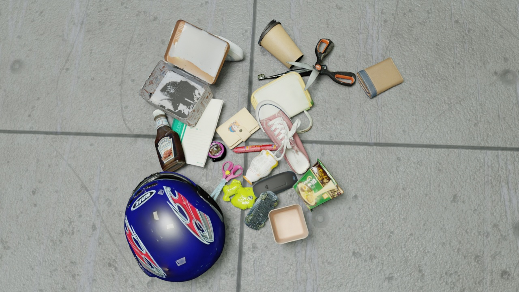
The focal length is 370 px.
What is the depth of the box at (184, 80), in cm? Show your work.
Endpoints: (209, 32), (165, 113)
Physical size ≈ 26.6 cm
Size in pixels = √((209 - 165)² + (113 - 32)²) = 92 px
Distance from the camera = focal length · physical size / size in pixels = 370 · 26.6 / 92 = 107.0 cm
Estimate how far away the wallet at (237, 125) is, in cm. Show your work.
Endpoints: (223, 140), (253, 117)
Physical size ≈ 11.6 cm
Size in pixels = √((253 - 223)² + (140 - 117)²) = 38 px
Distance from the camera = focal length · physical size / size in pixels = 370 · 11.6 / 38 = 112.9 cm
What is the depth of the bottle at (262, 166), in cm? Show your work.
Endpoints: (246, 180), (273, 154)
Physical size ≈ 10.9 cm
Size in pixels = √((273 - 246)² + (180 - 154)²) = 37 px
Distance from the camera = focal length · physical size / size in pixels = 370 · 10.9 / 37 = 109.0 cm
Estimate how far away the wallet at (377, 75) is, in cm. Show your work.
Endpoints: (361, 86), (397, 67)
Physical size ≈ 12.2 cm
Size in pixels = √((397 - 361)² + (86 - 67)²) = 41 px
Distance from the camera = focal length · physical size / size in pixels = 370 · 12.2 / 41 = 110.1 cm
